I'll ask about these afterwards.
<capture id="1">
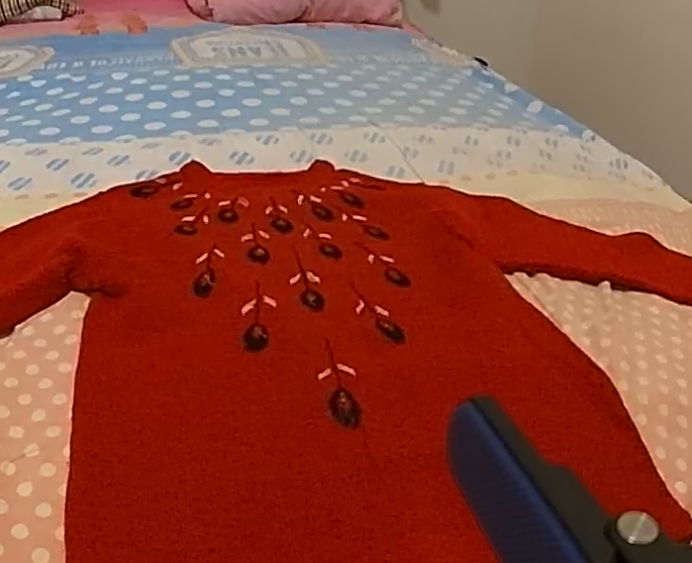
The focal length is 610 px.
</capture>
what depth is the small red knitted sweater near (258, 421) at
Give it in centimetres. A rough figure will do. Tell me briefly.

Around 35 cm.

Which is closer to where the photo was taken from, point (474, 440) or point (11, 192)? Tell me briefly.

Point (474, 440) is the nearer one.

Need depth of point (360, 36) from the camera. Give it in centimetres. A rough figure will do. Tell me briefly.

That's 137 cm.

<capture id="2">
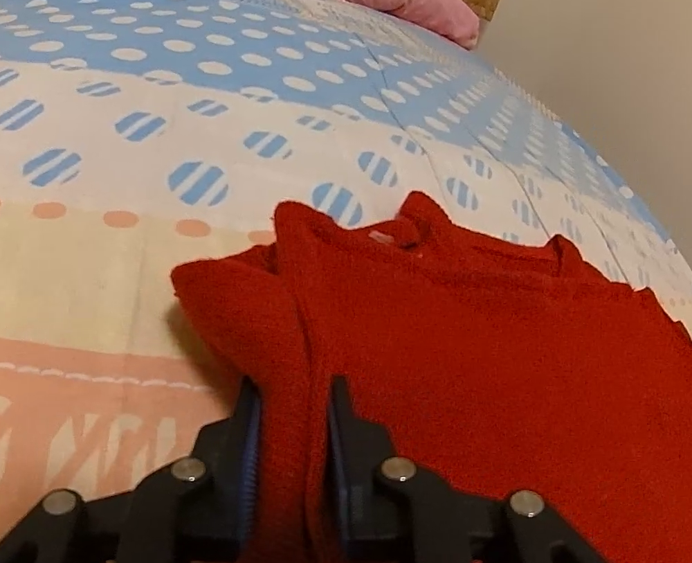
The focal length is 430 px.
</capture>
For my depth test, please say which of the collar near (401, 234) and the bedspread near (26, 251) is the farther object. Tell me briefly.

It would be the collar.

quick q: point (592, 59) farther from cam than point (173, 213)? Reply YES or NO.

YES

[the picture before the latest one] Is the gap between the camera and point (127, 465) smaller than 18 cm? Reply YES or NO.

NO

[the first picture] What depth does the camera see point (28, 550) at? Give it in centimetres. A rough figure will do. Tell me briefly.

26 cm or so.

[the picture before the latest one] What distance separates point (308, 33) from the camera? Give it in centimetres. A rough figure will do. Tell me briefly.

Roughly 135 cm.

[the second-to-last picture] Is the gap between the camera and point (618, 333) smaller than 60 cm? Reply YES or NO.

YES

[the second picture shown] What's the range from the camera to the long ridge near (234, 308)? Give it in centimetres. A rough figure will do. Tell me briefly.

Somewhere near 12 cm.

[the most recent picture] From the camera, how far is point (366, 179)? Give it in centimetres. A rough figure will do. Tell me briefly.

Point (366, 179) sits about 25 cm away.

